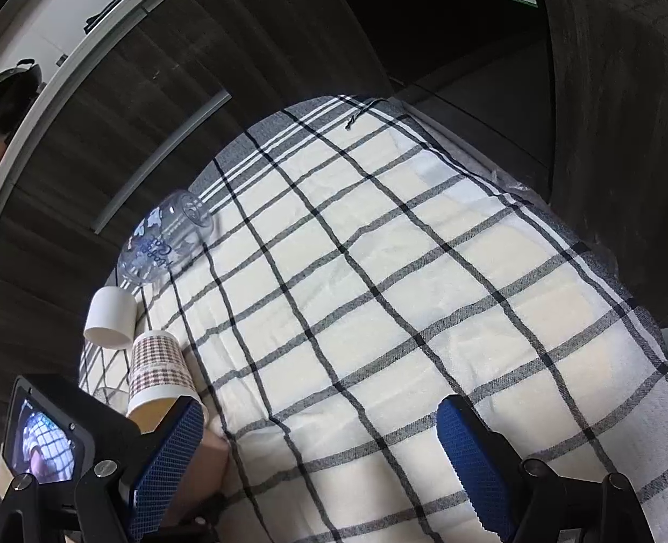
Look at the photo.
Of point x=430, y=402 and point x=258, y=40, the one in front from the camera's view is point x=430, y=402.
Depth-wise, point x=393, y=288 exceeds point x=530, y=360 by 2.6 inches.
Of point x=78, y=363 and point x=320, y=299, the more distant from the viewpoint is point x=78, y=363.
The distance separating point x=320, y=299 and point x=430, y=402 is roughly 4.6 inches.
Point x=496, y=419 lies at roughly 6.4 inches from the camera.
